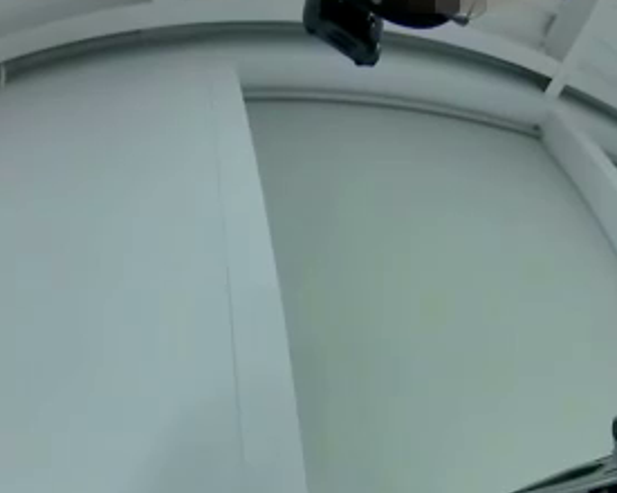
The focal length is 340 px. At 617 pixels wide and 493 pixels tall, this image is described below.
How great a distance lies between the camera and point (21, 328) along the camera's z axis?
499mm

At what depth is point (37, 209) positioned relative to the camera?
70.4cm

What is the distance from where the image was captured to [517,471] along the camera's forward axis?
2.151ft

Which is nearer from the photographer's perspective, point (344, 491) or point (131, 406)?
point (131, 406)

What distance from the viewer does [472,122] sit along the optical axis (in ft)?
5.599

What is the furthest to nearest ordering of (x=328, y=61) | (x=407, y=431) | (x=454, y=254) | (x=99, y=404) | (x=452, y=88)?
(x=452, y=88)
(x=328, y=61)
(x=454, y=254)
(x=407, y=431)
(x=99, y=404)

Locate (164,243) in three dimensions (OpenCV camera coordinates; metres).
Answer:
(-0.295, -0.018, 0.678)

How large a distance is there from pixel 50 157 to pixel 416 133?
1.349m

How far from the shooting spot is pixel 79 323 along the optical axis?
528mm

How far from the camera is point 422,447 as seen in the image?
0.654 metres

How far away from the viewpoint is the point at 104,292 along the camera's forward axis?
580 mm

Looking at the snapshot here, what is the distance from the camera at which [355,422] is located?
66.2 centimetres

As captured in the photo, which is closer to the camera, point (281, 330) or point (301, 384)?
point (281, 330)

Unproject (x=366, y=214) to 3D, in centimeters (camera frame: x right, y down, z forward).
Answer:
(17.8, -10.1, 109.2)

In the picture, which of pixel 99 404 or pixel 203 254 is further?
pixel 203 254

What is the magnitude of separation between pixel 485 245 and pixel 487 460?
2.232 feet

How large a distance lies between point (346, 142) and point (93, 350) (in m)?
1.135

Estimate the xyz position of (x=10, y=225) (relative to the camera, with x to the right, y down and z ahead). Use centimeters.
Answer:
(-71.9, -10.6, 66.3)

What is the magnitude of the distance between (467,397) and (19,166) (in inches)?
54.16

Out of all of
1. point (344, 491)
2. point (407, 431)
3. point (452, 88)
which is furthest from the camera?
point (452, 88)

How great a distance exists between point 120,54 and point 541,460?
2045mm

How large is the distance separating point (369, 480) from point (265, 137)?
114.4 cm

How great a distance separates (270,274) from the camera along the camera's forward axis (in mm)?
664
